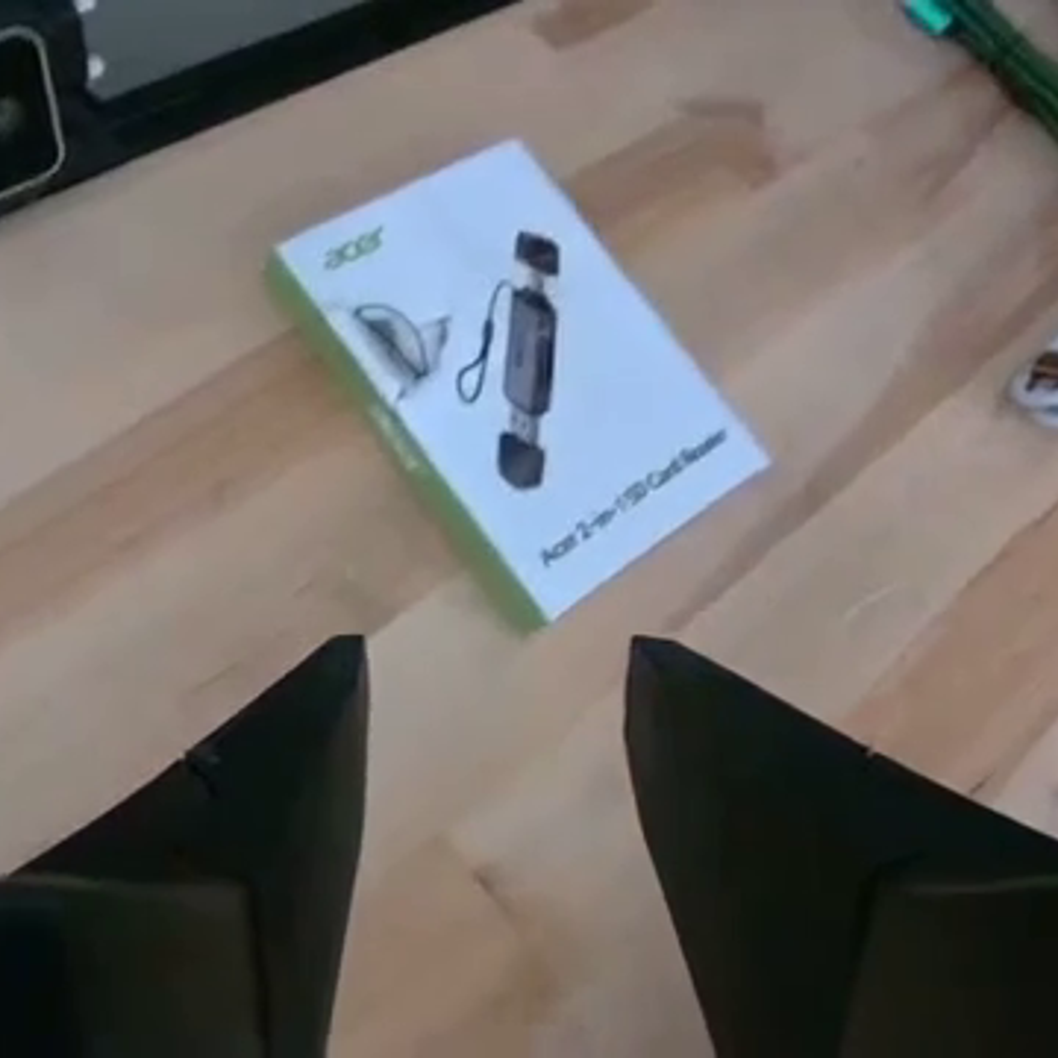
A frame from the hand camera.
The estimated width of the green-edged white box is 4.5 in.
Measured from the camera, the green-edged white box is 9.4 in away.
